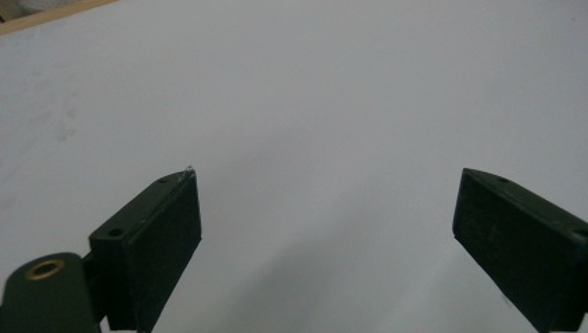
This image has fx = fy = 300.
Question: I'd like to know which is nearer the camera: the surface at (264, 217) or the surface at (419, 52). Reply in plain English.
Answer: Should be the surface at (264, 217).

Question: I need to know: is the surface at (240, 272) over 9 cm from the camera? Return a boolean.
Answer: true

Question: Can you estimate how far the surface at (326, 268) is from the surface at (502, 264)? Roughly is fine. Reply in plain English.
Answer: I get 8 cm.

